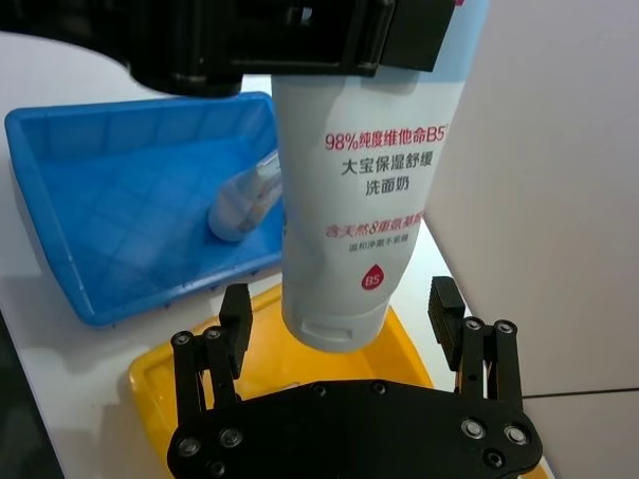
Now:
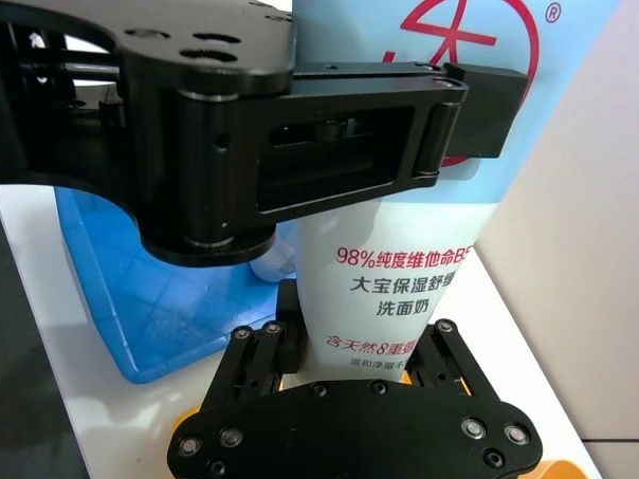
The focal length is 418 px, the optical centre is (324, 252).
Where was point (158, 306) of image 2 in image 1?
[114, 260]
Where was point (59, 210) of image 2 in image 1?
[12, 154]
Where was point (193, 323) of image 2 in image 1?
[150, 278]
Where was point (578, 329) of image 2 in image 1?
[515, 295]
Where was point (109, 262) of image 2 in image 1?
[64, 215]
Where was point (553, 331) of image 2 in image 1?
[494, 298]
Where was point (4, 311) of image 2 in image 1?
out of view
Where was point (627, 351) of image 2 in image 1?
[556, 313]
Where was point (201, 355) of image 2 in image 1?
[159, 303]
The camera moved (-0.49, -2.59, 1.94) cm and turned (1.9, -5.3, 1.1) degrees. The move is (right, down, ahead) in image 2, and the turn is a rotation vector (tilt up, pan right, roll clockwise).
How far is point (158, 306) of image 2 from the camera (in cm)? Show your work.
Same point in image 1: (114, 260)
Lens distortion: small
Without the rotation = (114, 260) rotated by (-1.9, 5.3, -1.1) degrees = (160, 277)
Shift in y = 277 - 306 = -29 px
Pixels from centre = 277 - 252 = 25 px
Depth = (focal length * move down - pixels from centre * move ahead) / shift = (418 * (-2.59) - 25 * 1.94) / (-29) = (-1082.62 - 48.5) / (-29) = -1131.12 / (-29) = 39.0 cm
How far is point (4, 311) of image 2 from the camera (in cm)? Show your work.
Same point in image 1: out of view, so can't triangulate
Estimated depth ≈ 95.6 cm
